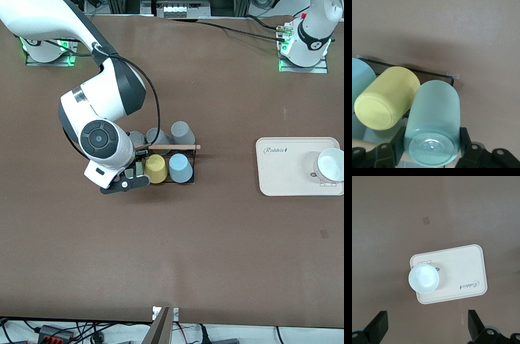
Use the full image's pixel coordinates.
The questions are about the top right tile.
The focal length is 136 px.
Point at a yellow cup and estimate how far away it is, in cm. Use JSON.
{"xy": [386, 99], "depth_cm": 16.1}
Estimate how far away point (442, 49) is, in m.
0.292
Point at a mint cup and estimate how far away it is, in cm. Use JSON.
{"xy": [433, 118], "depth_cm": 12.8}
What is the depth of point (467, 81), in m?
0.317
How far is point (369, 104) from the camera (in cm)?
16.0
